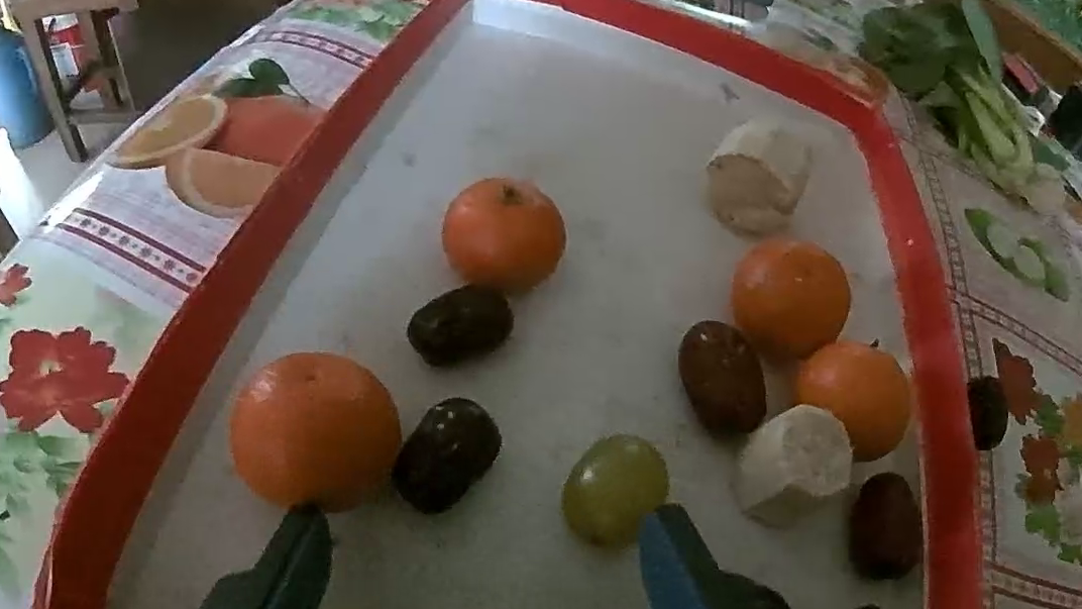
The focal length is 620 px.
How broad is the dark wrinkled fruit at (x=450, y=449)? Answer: Approximately 17 mm.
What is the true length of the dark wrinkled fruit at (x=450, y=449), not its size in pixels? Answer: Approximately 26 mm.
